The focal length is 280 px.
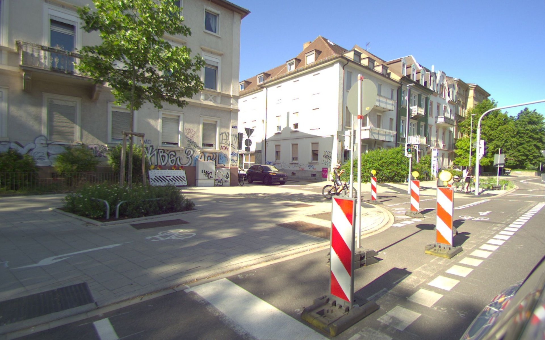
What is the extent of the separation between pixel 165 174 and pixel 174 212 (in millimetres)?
8509

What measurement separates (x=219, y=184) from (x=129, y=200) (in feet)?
35.6

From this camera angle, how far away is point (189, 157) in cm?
1714

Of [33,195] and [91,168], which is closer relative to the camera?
[33,195]

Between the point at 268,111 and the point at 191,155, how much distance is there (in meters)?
20.5

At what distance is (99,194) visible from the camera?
7.42m

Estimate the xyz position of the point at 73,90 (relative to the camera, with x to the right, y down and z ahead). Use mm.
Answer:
(-9220, -3478, 13266)

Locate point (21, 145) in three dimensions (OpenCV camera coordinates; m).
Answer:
(-10.62, -0.87, 12.12)

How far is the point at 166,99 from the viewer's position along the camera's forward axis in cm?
940

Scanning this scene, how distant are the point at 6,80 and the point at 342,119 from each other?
78.2ft

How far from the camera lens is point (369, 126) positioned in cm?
2853

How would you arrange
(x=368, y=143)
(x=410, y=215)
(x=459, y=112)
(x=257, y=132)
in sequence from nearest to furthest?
(x=410, y=215) < (x=368, y=143) < (x=257, y=132) < (x=459, y=112)

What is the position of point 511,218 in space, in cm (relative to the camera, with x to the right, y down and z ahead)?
(761, 155, 884)

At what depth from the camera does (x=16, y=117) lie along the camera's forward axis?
11987 mm

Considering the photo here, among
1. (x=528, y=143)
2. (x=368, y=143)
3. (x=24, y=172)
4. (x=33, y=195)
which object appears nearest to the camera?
(x=33, y=195)

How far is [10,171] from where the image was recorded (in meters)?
10.3

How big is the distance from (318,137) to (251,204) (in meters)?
20.3

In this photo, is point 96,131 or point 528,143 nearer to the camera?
point 96,131

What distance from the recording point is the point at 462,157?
44.6 meters

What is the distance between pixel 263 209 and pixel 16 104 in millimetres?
11557

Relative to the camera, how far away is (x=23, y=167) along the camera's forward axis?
10.6 meters

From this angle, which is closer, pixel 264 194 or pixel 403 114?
pixel 264 194

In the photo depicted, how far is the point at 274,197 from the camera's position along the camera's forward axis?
12.8 m
